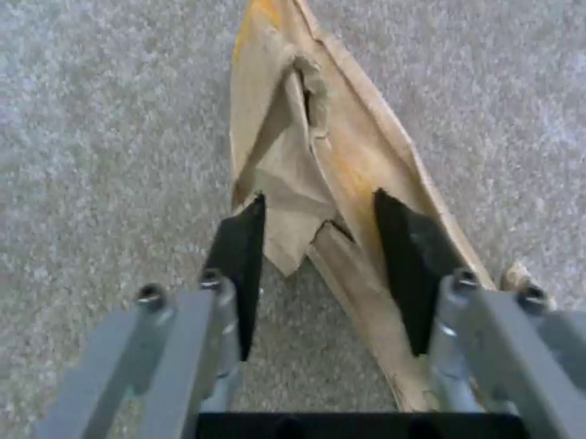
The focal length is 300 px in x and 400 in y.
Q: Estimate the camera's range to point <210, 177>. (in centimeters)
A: 14.6 cm
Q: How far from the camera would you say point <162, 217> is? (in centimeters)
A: 14.0 cm
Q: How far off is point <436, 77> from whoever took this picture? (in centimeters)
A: 17.2 cm
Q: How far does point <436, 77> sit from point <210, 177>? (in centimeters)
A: 13.5 cm
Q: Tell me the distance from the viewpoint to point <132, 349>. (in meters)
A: 0.067 m
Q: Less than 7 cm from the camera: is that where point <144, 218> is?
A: nope
